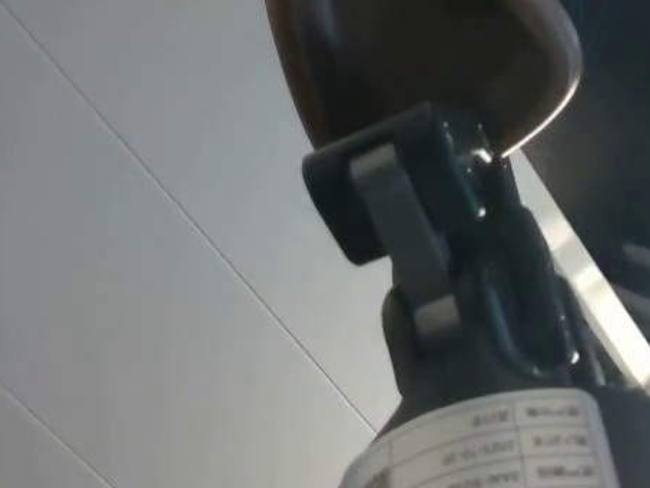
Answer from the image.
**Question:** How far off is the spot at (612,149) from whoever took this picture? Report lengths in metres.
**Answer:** 2.81 m

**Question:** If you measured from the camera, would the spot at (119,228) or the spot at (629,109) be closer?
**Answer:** the spot at (119,228)

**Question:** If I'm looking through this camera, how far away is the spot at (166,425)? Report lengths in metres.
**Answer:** 1.58 m

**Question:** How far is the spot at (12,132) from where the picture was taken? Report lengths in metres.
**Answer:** 1.37 m

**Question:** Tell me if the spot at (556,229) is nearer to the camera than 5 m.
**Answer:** yes

